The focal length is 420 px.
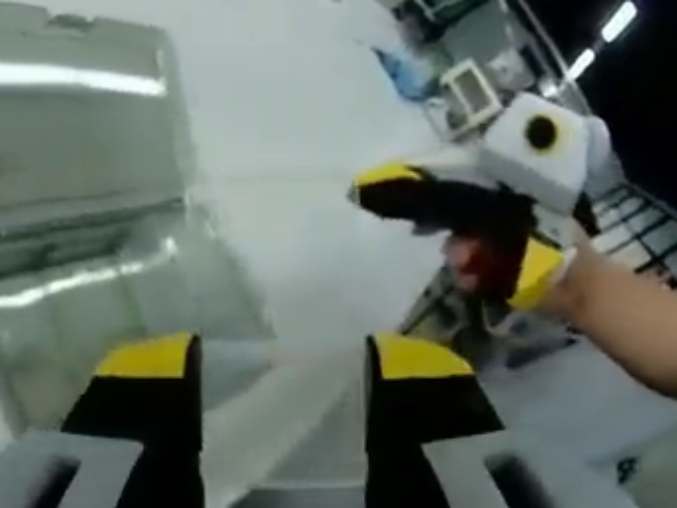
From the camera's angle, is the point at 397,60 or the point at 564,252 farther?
the point at 397,60

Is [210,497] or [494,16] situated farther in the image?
[494,16]

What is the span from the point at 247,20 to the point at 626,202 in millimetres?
6144

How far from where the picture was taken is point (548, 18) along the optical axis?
14.124 ft

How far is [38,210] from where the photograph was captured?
17.1 centimetres

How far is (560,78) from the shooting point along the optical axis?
4739 millimetres

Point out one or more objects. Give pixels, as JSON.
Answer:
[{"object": "clear divider", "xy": [287, 415]}]

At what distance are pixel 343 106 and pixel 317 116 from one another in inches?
4.54

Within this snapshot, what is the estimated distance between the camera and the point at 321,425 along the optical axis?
348 mm

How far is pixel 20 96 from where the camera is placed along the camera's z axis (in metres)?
0.16

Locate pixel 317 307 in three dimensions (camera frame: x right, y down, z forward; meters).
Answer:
(-0.019, 0.051, 0.403)

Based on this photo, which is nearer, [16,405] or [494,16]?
[16,405]

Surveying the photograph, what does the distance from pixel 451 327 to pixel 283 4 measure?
8.537ft

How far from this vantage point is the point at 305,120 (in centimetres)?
52.5

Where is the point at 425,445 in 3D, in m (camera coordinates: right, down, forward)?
(0.017, 0.036, 0.071)

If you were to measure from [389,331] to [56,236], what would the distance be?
390mm

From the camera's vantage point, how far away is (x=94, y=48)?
0.644 feet

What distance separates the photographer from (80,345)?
202 mm
